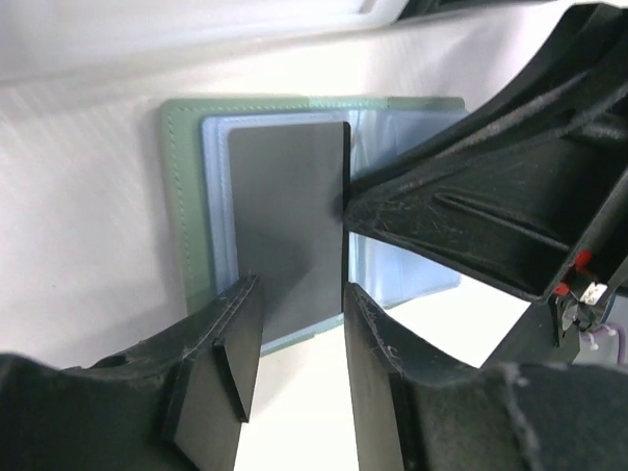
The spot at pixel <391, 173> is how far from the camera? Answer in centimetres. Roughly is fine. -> About 16 centimetres.
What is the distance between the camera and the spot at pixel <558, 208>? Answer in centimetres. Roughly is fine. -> About 14 centimetres.
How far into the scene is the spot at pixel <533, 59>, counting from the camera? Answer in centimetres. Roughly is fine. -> About 14 centimetres.
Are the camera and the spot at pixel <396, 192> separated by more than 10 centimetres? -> Yes.
